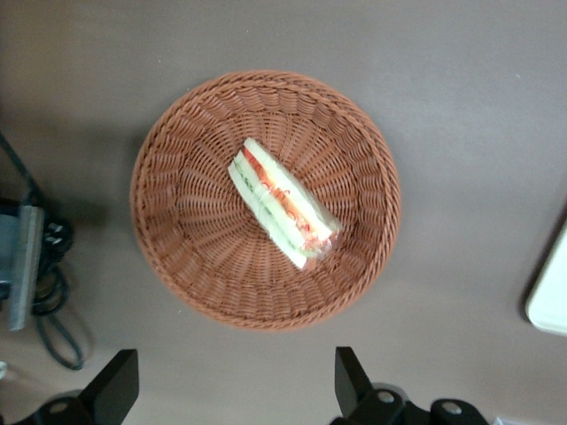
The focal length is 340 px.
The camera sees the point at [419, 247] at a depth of 0.445 m.
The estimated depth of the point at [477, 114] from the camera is 0.398 m.
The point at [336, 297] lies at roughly 0.410 m from the camera.
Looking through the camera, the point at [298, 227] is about 0.314 m away.
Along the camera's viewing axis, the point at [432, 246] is 0.444 m out.
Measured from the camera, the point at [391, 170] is 0.358 m away.
